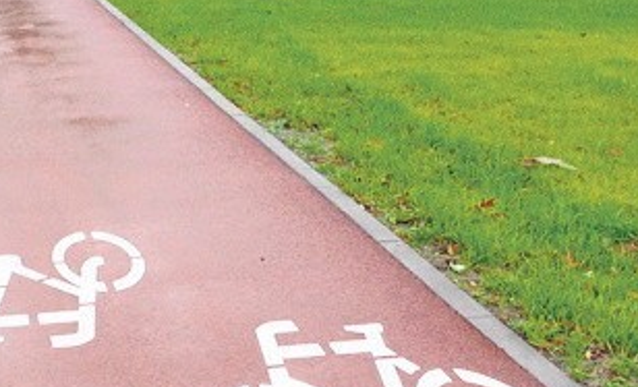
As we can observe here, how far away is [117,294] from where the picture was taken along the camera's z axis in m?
5.96

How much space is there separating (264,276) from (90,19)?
383 inches

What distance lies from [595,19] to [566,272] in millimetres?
9984

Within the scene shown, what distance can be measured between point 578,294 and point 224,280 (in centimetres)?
176

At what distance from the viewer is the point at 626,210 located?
23.7 feet

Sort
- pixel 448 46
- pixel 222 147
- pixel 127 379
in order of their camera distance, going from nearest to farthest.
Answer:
pixel 127 379 → pixel 222 147 → pixel 448 46

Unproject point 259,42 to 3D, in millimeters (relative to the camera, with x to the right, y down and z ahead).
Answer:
(-656, -1681, 13259)

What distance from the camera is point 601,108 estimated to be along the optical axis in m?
10.1

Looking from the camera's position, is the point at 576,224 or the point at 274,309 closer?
the point at 274,309

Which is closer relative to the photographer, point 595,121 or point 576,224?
point 576,224

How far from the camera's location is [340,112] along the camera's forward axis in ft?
32.1

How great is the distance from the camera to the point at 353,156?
27.9ft

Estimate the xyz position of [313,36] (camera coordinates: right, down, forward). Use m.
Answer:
(-0.06, -1.81, 13.71)

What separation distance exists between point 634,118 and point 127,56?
17.7ft

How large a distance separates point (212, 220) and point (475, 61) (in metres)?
5.73

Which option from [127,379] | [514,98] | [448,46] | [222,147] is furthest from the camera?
[448,46]

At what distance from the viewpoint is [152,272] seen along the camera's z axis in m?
6.25

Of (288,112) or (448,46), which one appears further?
(448,46)

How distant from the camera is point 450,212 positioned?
711cm

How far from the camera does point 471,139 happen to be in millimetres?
8851

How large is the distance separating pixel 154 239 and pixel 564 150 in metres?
3.34

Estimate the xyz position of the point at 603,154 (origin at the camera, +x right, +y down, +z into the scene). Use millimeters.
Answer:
(2005, -281, 8575)

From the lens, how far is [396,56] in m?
12.4
